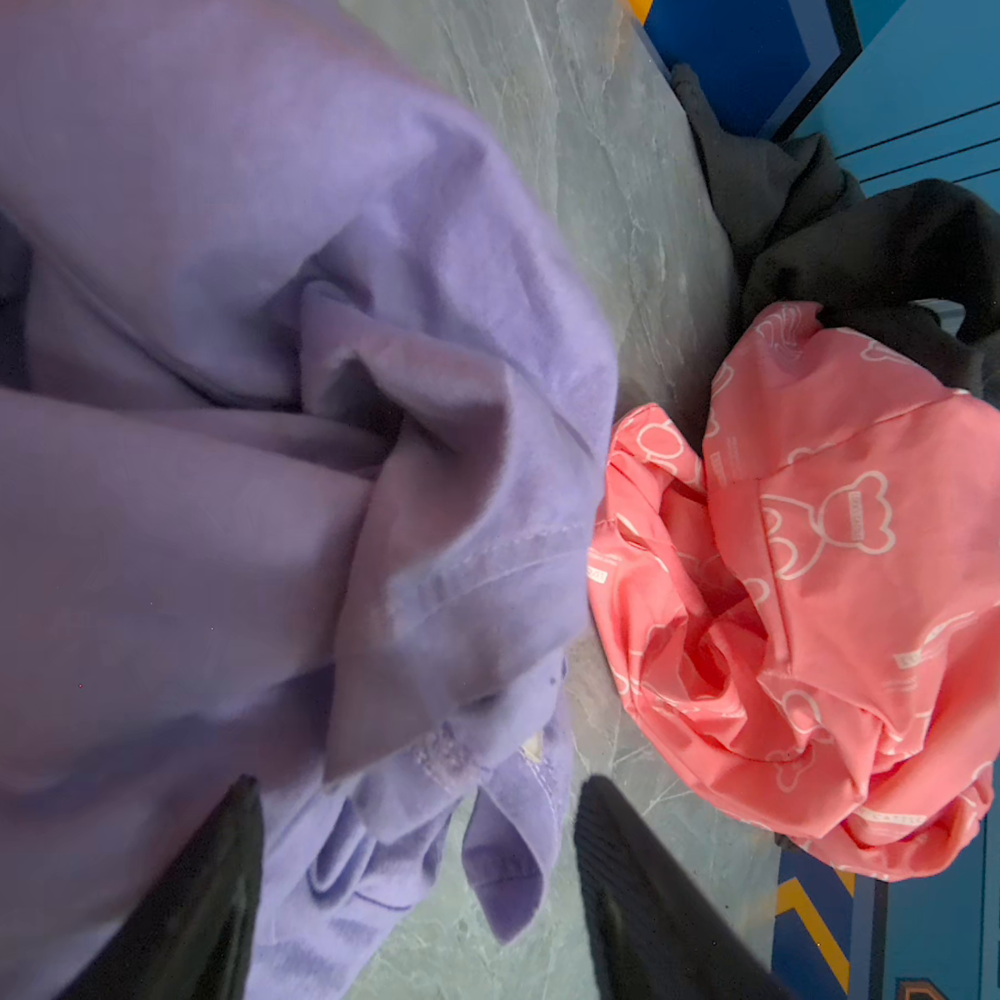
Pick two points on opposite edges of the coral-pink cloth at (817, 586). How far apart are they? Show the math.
True size ≈ 21.2 cm
Endpoints: (710, 800), (926, 372)
Apparent size = √((926 − 710)² + (800 − 372)²) = 479 px
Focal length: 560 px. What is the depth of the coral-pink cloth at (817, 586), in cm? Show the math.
Depth = focal length × true size / apparent size = 560 × 21.2 / 479 = 24.8 cm
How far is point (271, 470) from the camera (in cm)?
9.7
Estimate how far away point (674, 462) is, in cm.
30.0
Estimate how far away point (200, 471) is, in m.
0.09
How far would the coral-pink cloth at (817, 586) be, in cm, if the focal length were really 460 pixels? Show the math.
Depth = focal length × true size / apparent size = 460 × 21.2 / 479 = 20.4 cm
